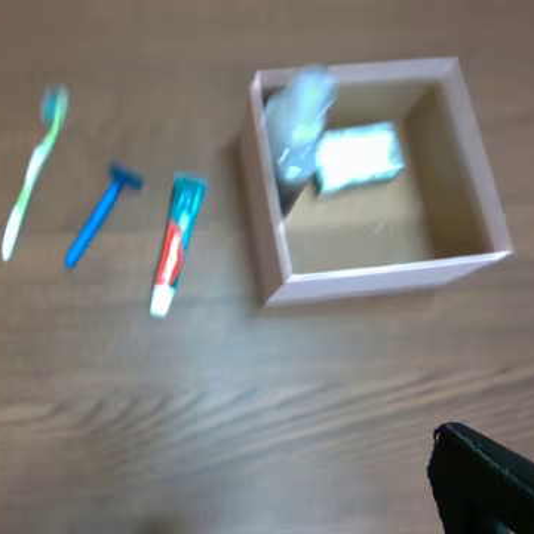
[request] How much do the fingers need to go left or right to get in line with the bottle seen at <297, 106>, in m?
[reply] right: 0.071m
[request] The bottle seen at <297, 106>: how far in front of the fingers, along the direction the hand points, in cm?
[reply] 29.5cm
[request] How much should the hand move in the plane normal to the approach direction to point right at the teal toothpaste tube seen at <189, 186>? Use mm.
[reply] left: 11mm, down: 67mm
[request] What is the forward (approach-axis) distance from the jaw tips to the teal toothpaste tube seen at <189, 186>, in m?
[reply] 0.403m
